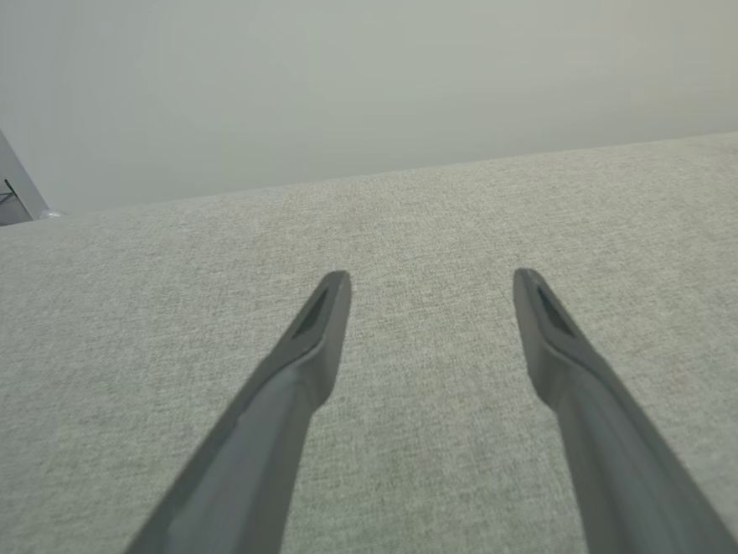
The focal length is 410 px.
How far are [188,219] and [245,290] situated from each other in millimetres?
85

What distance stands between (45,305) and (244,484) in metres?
0.18

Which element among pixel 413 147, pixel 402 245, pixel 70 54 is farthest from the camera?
pixel 413 147

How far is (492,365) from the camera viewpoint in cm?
13.5

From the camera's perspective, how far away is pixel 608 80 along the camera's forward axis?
1.348 feet

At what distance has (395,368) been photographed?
0.14 meters

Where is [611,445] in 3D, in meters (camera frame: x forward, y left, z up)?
(0.062, -0.038, -0.027)

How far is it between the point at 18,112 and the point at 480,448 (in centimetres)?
43.3

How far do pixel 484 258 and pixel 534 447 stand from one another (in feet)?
0.29

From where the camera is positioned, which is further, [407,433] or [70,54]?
[70,54]

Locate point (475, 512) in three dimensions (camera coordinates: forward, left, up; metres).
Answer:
(0.103, -0.027, -0.060)

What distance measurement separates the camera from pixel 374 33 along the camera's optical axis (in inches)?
13.96

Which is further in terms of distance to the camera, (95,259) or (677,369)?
(95,259)

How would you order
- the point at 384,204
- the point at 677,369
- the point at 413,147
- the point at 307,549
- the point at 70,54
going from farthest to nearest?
the point at 413,147
the point at 70,54
the point at 384,204
the point at 677,369
the point at 307,549

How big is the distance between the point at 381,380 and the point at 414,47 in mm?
340

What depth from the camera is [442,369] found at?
13.7cm

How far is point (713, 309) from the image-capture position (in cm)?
14.0

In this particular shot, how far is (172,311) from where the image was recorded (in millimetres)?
176

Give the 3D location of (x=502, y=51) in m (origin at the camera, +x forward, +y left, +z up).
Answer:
(0.379, -0.130, 0.223)

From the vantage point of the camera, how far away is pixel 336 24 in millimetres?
346

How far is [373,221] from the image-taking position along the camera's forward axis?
212 mm

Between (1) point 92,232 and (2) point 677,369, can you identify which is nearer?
(2) point 677,369

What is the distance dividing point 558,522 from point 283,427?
0.07m
